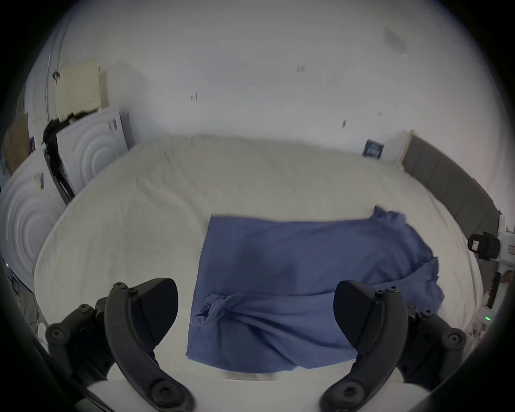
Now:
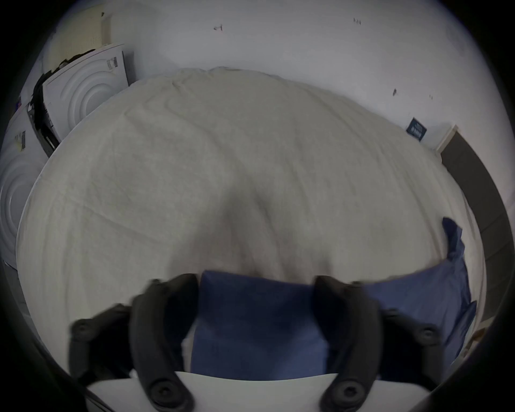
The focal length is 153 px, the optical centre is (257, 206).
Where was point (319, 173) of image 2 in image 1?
[246, 216]
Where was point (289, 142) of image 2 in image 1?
[233, 201]
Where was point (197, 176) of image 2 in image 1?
[186, 224]
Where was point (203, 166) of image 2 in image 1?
[189, 219]
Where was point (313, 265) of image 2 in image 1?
[235, 257]
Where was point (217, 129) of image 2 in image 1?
[195, 198]
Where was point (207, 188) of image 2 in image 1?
[191, 230]
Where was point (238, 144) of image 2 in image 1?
[205, 206]
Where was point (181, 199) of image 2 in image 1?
[180, 235]
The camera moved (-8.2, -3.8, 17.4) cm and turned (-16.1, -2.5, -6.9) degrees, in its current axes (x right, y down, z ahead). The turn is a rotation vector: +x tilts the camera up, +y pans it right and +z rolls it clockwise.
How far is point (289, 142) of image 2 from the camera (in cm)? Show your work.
In image 1: (233, 201)
Lens distortion: too large to triangulate
Depth by eye ≈ 19.8 cm
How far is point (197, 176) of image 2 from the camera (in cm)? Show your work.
In image 1: (186, 224)
Lens distortion: too large to triangulate
Depth by eye ≈ 14.7 cm
